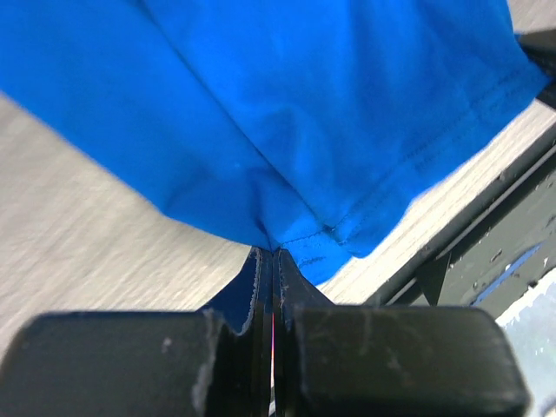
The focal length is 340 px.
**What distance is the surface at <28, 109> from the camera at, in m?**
0.133m.

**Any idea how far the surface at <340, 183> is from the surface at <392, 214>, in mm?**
30mm.

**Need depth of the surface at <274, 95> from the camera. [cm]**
16.2cm.

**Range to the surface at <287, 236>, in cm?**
16.4cm.

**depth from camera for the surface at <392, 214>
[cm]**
17.2cm.

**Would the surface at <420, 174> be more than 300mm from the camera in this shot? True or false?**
False.

